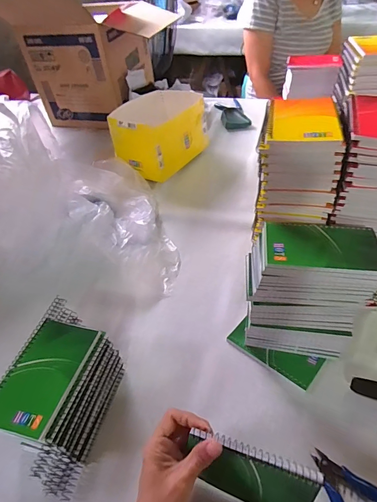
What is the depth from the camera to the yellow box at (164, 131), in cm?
86.8
